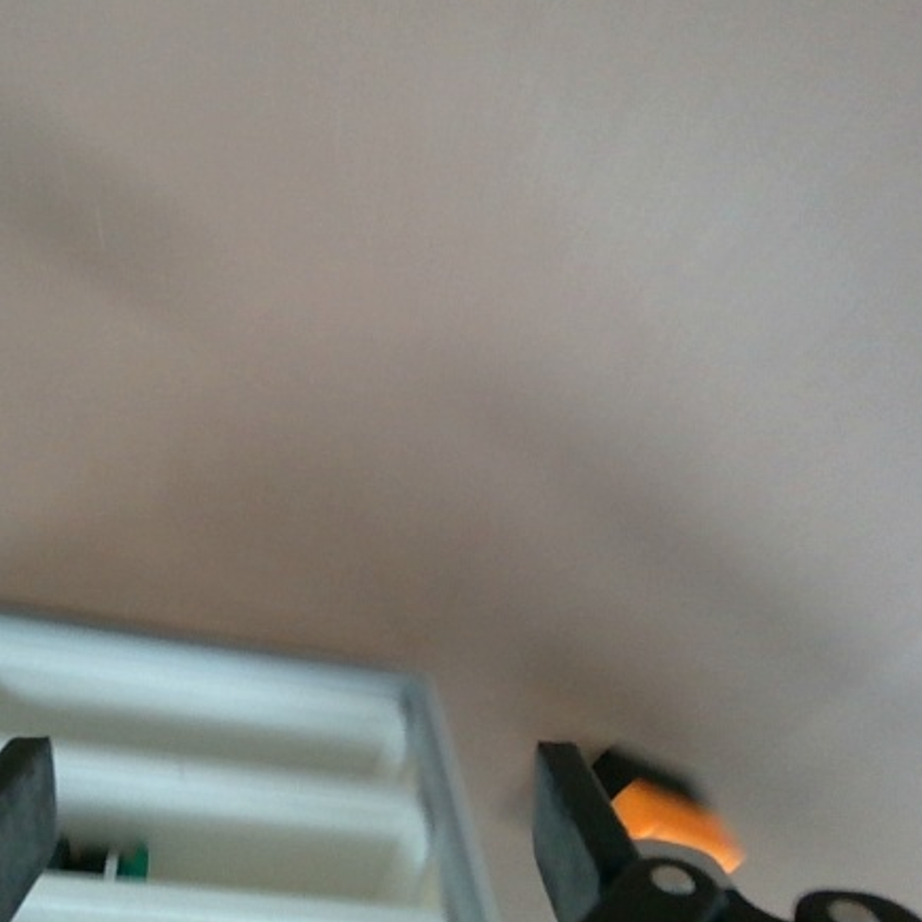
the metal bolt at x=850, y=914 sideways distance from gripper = Right: 70 mm
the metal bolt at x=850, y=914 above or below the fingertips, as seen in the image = Below
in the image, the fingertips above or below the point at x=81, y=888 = Above
